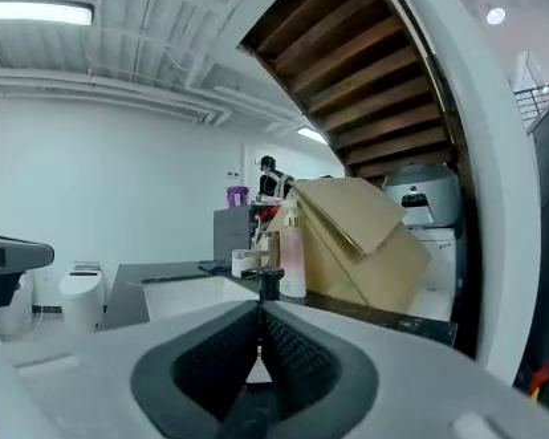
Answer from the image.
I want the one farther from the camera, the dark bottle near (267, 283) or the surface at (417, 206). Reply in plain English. Between the dark bottle near (267, 283) and the surface at (417, 206), the one lying at greater depth is the surface at (417, 206).
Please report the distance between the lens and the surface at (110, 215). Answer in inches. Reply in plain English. From where the picture was taken, the surface at (110, 215) is about 74.4in away.
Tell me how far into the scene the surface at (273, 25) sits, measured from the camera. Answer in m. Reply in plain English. The range from the camera to the surface at (273, 25) is 1.311m.
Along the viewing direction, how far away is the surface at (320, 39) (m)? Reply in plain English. The camera is separated from the surface at (320, 39) by 1.258m.
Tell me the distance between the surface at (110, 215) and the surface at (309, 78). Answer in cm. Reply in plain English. As the crow flies, the surface at (110, 215) to the surface at (309, 78) is 257.5cm.
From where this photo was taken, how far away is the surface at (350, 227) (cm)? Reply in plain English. The camera is separated from the surface at (350, 227) by 46.6cm.
